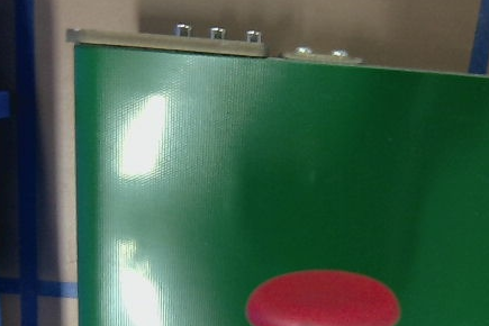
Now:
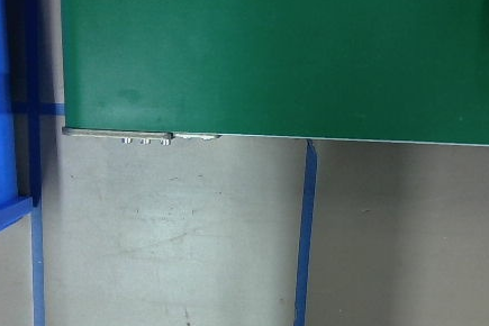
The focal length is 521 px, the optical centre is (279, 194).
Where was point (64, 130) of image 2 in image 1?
out of view
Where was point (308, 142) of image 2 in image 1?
out of view
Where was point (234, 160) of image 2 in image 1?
out of view
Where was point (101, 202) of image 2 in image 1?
out of view
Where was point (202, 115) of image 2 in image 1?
out of view
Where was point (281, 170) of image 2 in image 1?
out of view
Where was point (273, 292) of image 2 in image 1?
out of view
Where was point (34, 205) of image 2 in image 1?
out of view
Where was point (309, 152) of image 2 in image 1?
out of view
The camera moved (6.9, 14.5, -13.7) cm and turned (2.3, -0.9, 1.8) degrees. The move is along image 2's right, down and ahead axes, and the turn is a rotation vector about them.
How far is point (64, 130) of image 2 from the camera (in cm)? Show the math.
In image 1: out of view, so can't triangulate
Depth ≈ 37.9 cm
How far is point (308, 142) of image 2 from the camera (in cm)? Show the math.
In image 1: out of view, so can't triangulate
Depth ≈ 45.1 cm
